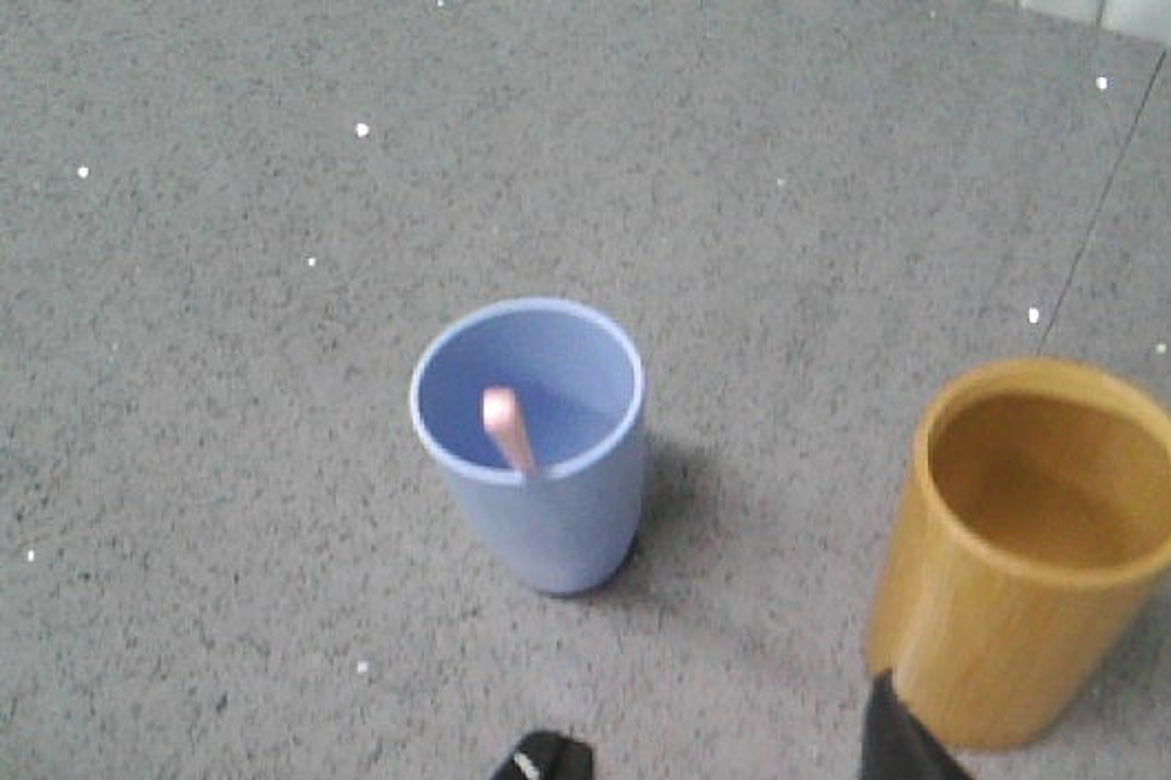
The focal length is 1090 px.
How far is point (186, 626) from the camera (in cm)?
43.9
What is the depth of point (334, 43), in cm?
64.3
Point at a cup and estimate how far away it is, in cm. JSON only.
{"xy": [1052, 491], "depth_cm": 37.1}
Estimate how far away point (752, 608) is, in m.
0.438
